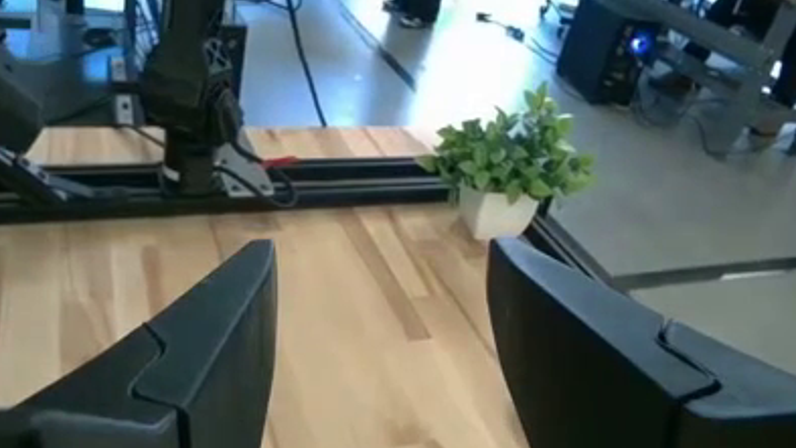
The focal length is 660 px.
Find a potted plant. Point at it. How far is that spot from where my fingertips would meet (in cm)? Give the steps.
Where the fingertips would meet: pixel (399, 273), depth ≈ 10.9 cm
Potted plant: pixel (511, 165), depth ≈ 65.7 cm
Forward = object depth - fingertip depth = 65.7 - 10.9 = 54.8 cm
Right of the fingertips ≈ 16.5 cm
Down from the fingertips ≈ -1.4 cm
Total distance = √(forward² + right² + down²) = √(54.8² + 16.5² + (-1.4)²) = 57.2 cm
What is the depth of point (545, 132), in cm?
66.8
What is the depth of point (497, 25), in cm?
450.9
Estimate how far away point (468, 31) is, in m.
4.31
